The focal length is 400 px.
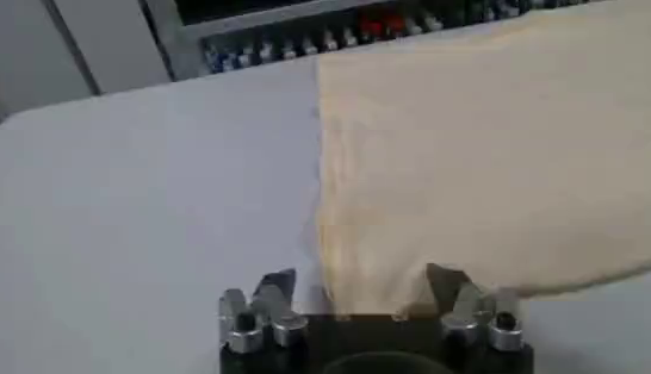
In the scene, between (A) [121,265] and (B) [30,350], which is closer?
(B) [30,350]

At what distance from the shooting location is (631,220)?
9.22 inches

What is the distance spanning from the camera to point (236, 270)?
26.2 cm

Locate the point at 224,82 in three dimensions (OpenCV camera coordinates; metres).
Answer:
(-0.141, -0.147, 0.557)

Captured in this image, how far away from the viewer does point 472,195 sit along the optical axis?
0.912ft

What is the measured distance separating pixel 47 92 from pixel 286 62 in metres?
1.87

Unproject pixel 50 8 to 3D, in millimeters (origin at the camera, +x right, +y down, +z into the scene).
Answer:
(-1180, -767, 1715)

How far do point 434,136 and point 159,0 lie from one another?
113.7cm

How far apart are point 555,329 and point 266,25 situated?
146.1 cm

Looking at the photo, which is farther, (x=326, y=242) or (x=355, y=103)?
(x=355, y=103)

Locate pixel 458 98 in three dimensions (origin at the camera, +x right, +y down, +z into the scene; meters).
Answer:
(0.138, -0.092, 0.400)

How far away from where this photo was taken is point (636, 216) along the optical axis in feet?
0.78

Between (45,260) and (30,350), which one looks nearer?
(30,350)

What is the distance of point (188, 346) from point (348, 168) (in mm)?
178

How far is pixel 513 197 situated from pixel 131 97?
0.53m

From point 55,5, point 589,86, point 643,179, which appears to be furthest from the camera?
point 55,5

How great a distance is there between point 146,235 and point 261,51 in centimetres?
114.4

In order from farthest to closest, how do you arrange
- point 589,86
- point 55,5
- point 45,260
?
point 55,5 > point 589,86 > point 45,260

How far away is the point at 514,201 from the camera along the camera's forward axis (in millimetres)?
265

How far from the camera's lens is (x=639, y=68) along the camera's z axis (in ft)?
1.27

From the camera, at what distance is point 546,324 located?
7.65 inches

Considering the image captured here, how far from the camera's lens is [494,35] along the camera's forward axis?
0.52 metres

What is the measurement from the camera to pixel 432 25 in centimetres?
131.1
